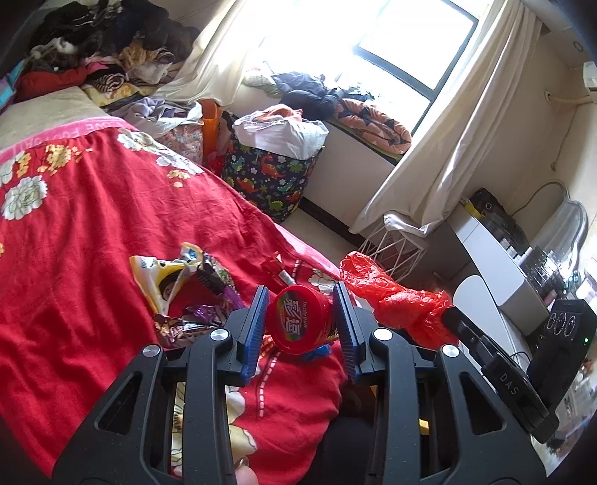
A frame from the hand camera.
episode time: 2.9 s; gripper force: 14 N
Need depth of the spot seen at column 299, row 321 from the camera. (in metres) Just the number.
0.11
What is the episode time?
2.9 s
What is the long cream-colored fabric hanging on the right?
It is a curtain.
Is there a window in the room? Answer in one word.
Yes
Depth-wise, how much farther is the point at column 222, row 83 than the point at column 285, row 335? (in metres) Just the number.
1.22
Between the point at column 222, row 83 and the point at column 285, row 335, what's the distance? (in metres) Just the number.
1.77
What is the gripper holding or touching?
It has a round red container between its jaws.
